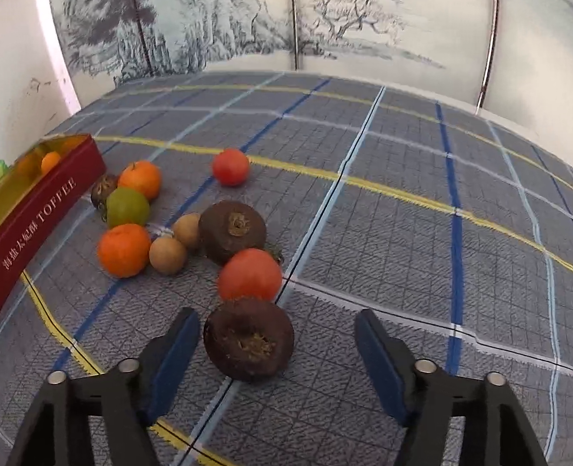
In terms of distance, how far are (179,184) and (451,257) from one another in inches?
9.16

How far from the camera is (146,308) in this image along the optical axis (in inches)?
5.66

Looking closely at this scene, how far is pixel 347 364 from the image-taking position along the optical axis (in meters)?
0.121

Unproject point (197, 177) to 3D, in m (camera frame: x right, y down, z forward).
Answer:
(-0.082, -0.052, 0.234)

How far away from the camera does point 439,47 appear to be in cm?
44.1

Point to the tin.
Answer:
(28, 224)

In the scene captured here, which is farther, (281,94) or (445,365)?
(281,94)

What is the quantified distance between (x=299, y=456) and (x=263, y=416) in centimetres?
2.7

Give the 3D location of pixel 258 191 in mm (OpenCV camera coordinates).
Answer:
(-22, -34, 215)

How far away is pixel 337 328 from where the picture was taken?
0.134 meters

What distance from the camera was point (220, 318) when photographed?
109 millimetres

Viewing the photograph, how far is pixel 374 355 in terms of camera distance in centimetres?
8.6

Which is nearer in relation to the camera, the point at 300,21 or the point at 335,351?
the point at 335,351

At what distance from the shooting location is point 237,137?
28.5 cm

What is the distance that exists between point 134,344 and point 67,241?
13.8 centimetres

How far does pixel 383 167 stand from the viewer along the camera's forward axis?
23.7cm

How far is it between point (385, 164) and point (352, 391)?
0.201 m

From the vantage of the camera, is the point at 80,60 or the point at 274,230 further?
the point at 80,60
